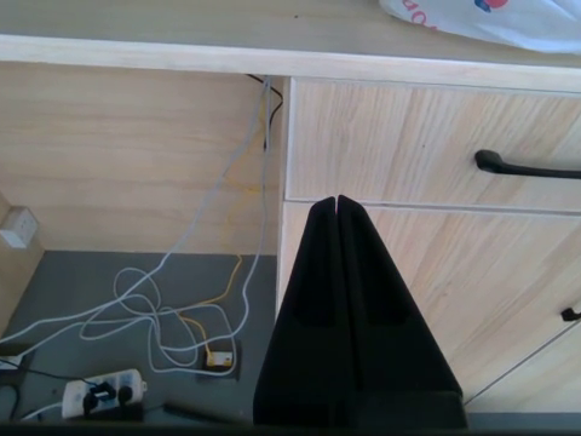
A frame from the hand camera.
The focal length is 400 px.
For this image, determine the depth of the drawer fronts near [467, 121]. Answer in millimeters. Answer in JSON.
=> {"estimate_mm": 307}
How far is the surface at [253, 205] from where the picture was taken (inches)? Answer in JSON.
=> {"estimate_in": 41.7}
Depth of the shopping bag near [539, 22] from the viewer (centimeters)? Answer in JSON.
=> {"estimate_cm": 25.6}
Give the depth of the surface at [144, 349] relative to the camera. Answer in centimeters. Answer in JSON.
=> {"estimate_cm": 105.1}
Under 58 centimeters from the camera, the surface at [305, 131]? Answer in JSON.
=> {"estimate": true}
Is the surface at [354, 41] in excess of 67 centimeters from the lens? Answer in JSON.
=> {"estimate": false}
